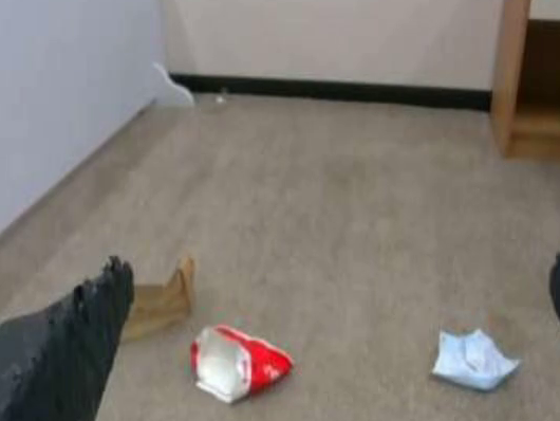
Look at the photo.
What's the distance to the crushed red can from the camera position (centimetres)? Round it.
=> 78 centimeters.
Whats the length of the crushed red can
[centimetres] Round it.
=> 14 centimeters.
